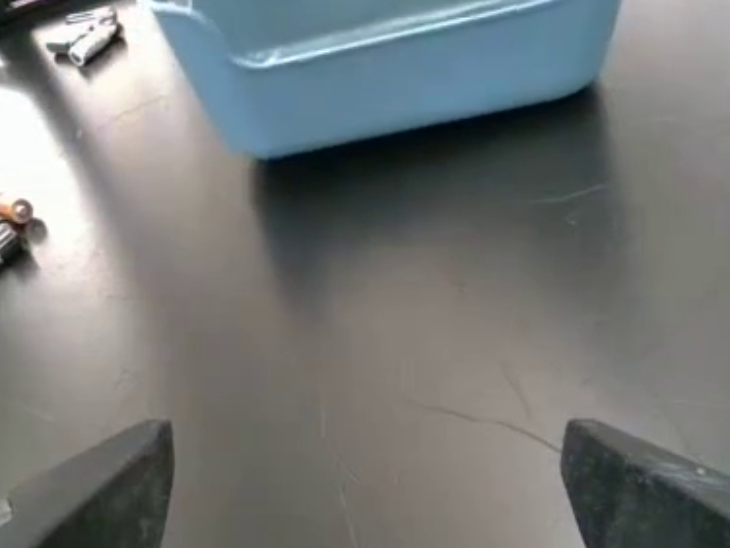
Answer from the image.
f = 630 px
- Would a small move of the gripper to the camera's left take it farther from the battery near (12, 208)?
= no
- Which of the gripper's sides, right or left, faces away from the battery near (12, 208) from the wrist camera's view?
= right
